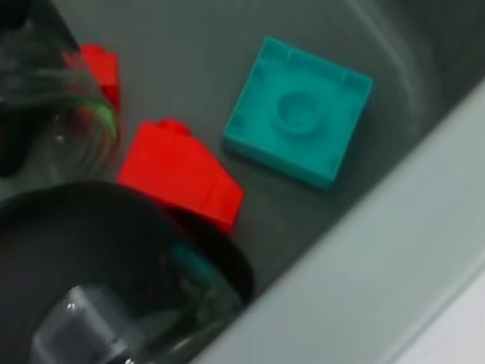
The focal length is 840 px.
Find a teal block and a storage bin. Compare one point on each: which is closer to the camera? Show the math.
Teal block: at (300, 114), depth ≈ 23.2 cm
Storage bin: at (375, 329), depth ≈ 6.8 cm
Comparison: 6.8 < 23.2
Closer: storage bin
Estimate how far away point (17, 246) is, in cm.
15.0
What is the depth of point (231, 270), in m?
0.211
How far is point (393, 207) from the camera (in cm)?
7.1
